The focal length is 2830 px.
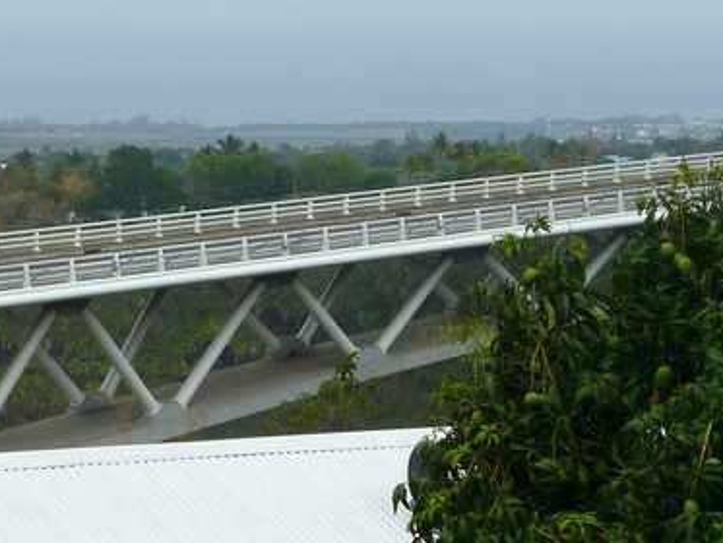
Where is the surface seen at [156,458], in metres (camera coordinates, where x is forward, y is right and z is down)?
(36.36, -2.64, 2.40)

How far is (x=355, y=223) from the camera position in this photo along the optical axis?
58076 millimetres

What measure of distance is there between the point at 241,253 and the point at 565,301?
118 ft

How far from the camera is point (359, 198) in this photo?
64.2 m

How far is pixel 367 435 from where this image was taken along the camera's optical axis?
128 feet

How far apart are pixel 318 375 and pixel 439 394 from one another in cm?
3813

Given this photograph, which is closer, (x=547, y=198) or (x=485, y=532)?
(x=485, y=532)

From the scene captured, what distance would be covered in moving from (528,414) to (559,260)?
44.7 inches

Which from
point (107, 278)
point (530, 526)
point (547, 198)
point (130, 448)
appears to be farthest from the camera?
point (547, 198)

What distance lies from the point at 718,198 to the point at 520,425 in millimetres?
2507

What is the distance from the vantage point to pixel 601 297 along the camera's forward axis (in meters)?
20.8

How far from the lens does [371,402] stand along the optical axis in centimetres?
7664

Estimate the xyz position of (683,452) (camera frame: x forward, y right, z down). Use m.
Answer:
(17.97, 2.03, 1.14)

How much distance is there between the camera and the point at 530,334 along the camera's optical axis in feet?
66.7

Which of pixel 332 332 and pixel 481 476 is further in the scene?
pixel 332 332

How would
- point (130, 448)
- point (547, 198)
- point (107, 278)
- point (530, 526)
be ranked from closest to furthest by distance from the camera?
point (530, 526) → point (130, 448) → point (107, 278) → point (547, 198)

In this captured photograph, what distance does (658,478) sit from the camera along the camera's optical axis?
1806cm

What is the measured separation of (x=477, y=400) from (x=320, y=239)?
36.8 meters

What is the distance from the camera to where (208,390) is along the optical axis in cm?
5904

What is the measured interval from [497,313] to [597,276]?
43.0 m

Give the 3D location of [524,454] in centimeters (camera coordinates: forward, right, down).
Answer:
(2006, 115, 129)

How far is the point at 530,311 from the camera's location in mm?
20474

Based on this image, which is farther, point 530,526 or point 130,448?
point 130,448
